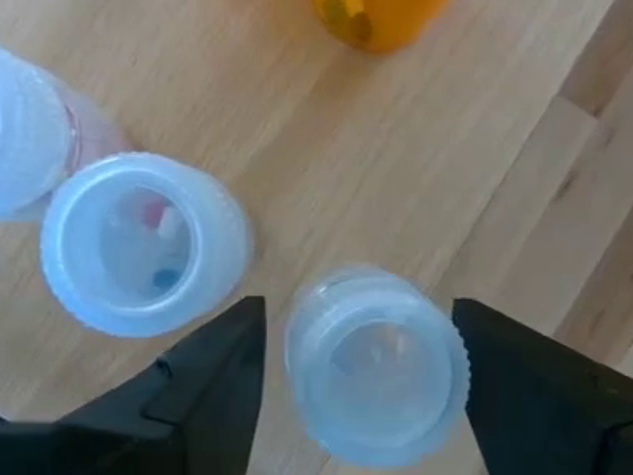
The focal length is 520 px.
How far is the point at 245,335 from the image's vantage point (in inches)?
3.35

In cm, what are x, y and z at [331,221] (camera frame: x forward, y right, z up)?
(15.2, 0.4, 0.5)

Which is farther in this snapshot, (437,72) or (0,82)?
(437,72)

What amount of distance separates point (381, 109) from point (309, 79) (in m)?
0.023

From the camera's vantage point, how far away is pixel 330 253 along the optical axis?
0.499ft

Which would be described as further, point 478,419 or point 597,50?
point 597,50

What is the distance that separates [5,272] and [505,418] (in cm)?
13.6

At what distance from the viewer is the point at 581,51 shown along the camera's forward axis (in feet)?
0.507

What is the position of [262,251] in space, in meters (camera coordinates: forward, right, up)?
(0.151, -0.016, -0.004)

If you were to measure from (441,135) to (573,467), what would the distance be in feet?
0.350

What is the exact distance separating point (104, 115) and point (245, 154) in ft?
0.129

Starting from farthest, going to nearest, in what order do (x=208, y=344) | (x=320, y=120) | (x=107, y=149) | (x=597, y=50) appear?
(x=597, y=50)
(x=320, y=120)
(x=107, y=149)
(x=208, y=344)

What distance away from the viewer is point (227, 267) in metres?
0.098

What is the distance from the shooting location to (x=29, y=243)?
0.481 feet

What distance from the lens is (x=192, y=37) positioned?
149mm

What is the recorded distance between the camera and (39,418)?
0.147 metres

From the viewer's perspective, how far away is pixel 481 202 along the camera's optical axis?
15.5cm

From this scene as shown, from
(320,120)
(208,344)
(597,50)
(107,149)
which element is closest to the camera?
(208,344)

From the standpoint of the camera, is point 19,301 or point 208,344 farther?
point 19,301

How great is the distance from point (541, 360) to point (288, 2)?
12.2 centimetres

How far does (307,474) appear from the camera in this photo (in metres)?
0.152

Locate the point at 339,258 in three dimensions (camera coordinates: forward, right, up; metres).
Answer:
(0.152, 0.007, -0.006)

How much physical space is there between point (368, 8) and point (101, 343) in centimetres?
11.9
